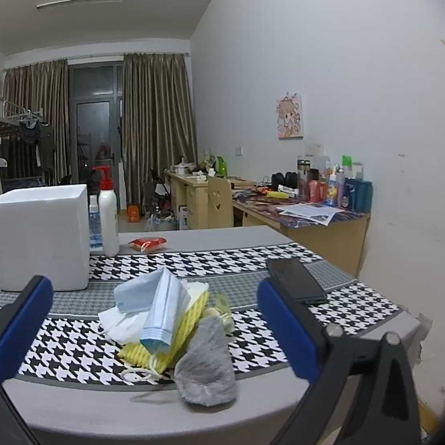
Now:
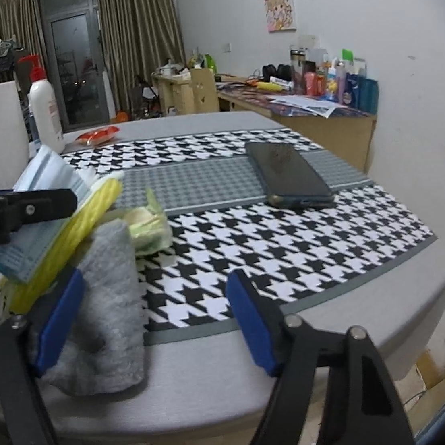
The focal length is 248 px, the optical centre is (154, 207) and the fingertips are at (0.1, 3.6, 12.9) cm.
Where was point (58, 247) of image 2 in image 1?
[182, 331]
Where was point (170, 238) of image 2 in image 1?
[233, 326]
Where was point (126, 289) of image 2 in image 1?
[226, 351]
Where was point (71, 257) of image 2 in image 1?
[188, 336]
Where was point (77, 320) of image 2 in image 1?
[205, 367]
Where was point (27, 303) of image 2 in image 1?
[165, 364]
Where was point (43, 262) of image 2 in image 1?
[175, 339]
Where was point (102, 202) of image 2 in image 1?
[202, 305]
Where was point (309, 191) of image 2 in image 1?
[311, 294]
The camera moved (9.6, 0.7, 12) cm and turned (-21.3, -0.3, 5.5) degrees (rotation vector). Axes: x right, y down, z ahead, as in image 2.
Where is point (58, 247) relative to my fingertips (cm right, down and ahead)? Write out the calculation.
In image 1: (182, 331)
Lens distortion: too large to triangulate
Estimated depth ≈ 14.1 cm
Right of the camera ≈ -5.8 cm
Down from the camera ≈ 2.4 cm
Offset = (right, down, depth) - fingertips = (-5.8, 2.4, 14.1) - (0.1, 3.6, 12.9) = (-5.9, -1.2, 1.2) cm
Would the fingertips close on that exact spot? no
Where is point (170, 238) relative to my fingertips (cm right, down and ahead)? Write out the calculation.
In image 1: (233, 326)
Lens distortion: too large to triangulate
Estimated depth ≈ 17.6 cm
Right of the camera = (x - centre x) × depth / focal length = (170 - 154) × 17.6 / 248 = 1.1 cm
Down from the camera = (y - centre y) × depth / focal length = (238 - 207) × 17.6 / 248 = 2.2 cm
Offset = (right, down, depth) - fingertips = (1.1, 2.2, 17.6) - (0.1, 3.6, 12.9) = (1.0, -1.4, 4.7) cm
Would the fingertips close on that exact spot? no
